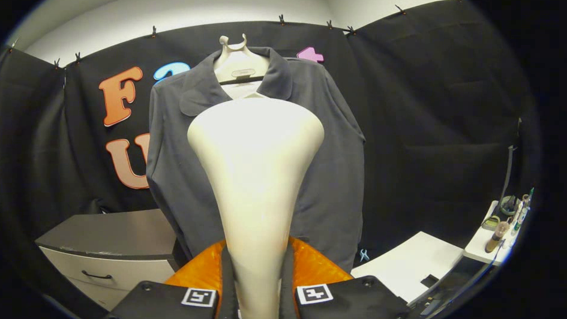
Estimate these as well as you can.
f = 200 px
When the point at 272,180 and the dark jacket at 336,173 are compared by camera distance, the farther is the dark jacket at 336,173.
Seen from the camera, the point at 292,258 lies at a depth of 0.103 m.
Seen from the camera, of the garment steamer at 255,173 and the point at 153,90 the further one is the point at 153,90.
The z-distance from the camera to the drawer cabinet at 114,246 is 0.296 m.
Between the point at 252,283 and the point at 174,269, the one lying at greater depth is the point at 174,269.
